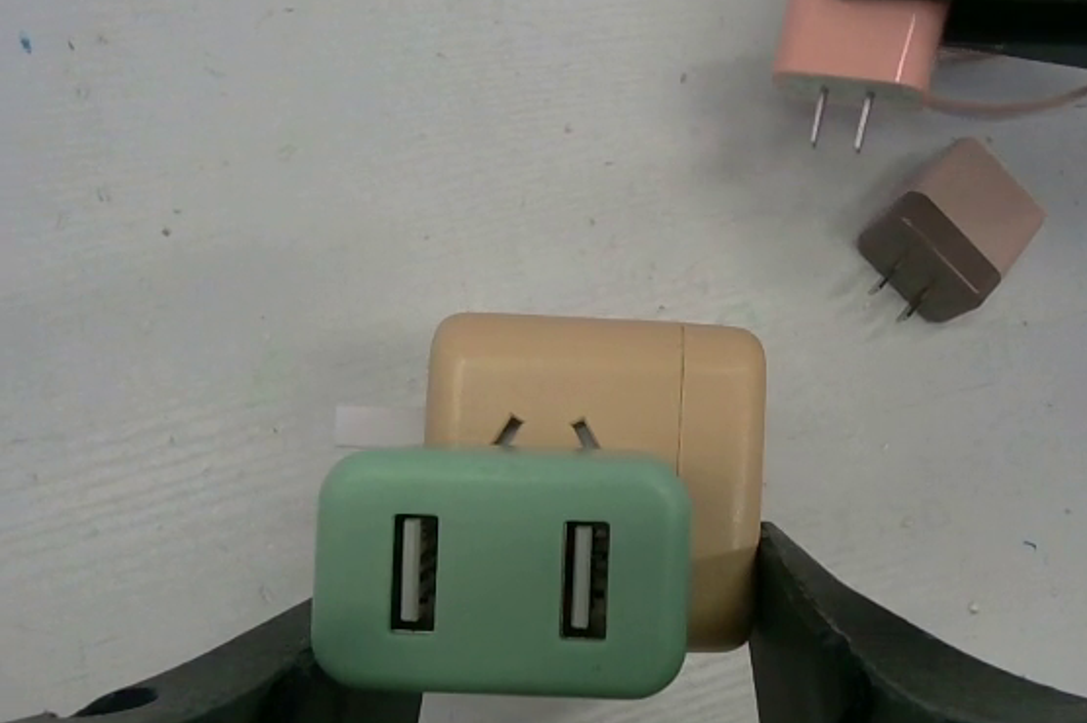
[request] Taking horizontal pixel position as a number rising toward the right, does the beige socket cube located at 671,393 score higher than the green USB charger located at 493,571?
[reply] yes
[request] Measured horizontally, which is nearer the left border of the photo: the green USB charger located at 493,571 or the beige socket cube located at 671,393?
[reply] the green USB charger
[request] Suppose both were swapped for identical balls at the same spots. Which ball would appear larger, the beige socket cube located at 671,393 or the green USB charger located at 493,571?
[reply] the green USB charger
